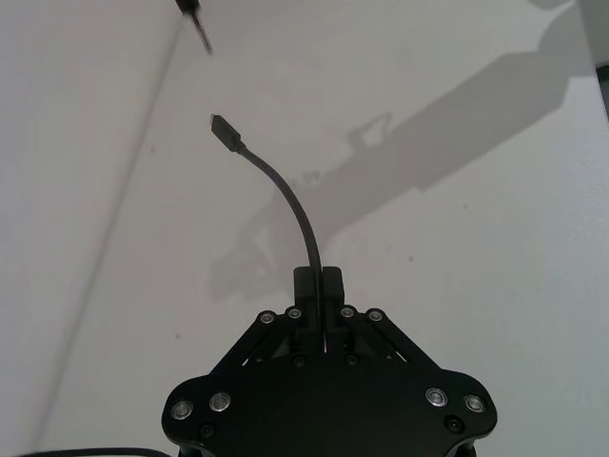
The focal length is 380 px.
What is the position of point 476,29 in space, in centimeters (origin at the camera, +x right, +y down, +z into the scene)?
(15.9, -18.5, 34.1)

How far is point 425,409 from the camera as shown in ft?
0.33

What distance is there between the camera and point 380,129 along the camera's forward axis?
13.53 inches

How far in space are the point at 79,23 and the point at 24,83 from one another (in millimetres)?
154

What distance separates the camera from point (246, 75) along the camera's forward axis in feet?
1.68

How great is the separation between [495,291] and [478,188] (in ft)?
0.26

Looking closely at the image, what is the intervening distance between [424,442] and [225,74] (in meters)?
0.55

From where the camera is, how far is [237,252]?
356mm

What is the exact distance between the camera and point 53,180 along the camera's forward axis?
0.47 meters

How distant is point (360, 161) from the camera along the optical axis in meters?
0.34

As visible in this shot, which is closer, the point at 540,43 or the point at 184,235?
the point at 540,43

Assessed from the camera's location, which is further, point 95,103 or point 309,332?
point 95,103

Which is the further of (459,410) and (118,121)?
(118,121)

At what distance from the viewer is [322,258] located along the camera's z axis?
30.3 centimetres

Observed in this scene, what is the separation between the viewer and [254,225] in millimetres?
362

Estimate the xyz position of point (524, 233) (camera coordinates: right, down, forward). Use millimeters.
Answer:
(141, 2, 237)

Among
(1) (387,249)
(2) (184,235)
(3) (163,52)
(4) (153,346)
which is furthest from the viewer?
(3) (163,52)

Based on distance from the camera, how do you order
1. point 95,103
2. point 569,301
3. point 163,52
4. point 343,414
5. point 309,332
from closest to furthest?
1. point 343,414
2. point 309,332
3. point 569,301
4. point 95,103
5. point 163,52

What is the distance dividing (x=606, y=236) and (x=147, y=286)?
1.302 ft

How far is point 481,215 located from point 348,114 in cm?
17.6

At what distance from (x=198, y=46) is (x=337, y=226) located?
51.2 cm

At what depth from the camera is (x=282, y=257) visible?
32.5cm

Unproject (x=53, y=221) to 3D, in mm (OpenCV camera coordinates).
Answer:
(-312, -11, 463)
